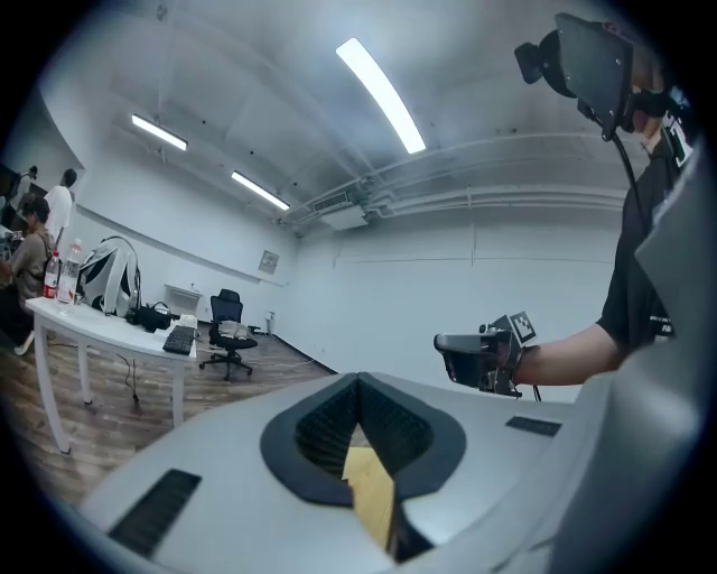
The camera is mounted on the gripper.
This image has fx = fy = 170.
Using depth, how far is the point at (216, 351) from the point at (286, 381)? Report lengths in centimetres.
approx 126.1 centimetres
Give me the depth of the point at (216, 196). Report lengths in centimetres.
Depth: 316.2 centimetres.
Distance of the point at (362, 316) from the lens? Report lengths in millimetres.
Maybe 2945 millimetres.
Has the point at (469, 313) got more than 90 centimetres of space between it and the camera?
Yes.
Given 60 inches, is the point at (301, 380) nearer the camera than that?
No.
